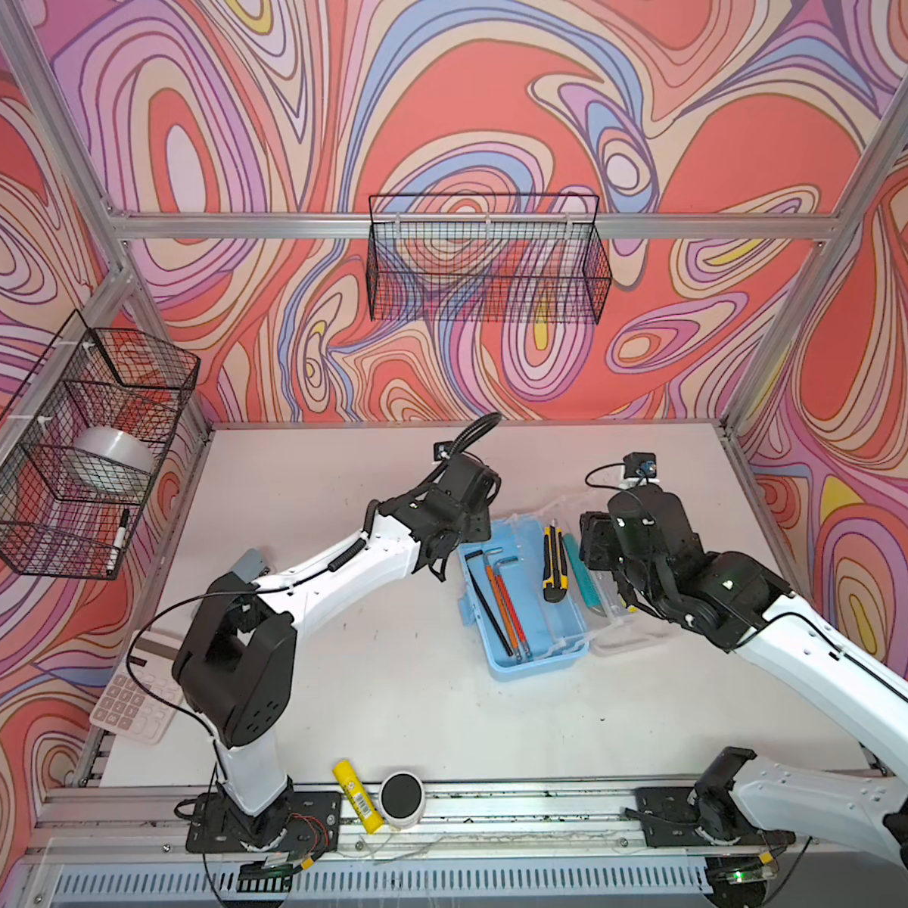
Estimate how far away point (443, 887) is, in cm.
70.4
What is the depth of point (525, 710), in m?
0.85
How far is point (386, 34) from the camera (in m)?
0.76
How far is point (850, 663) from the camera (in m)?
0.46
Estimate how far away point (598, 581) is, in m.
0.85
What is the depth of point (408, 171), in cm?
88.5
